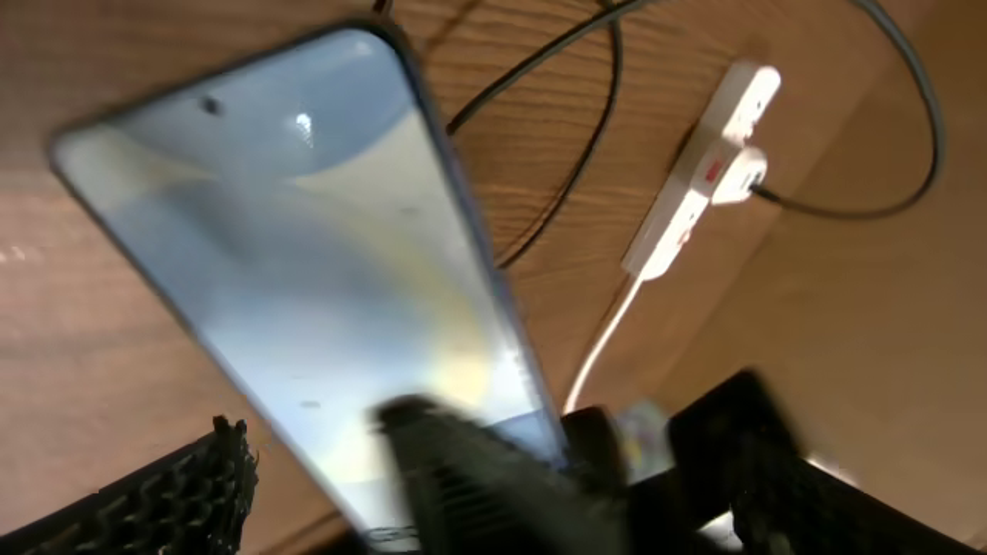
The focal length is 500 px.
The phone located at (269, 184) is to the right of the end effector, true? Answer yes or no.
no
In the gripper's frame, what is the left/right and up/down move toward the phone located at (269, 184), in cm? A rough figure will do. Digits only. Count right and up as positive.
[-4, 5]
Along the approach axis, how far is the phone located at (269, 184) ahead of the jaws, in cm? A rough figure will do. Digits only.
2
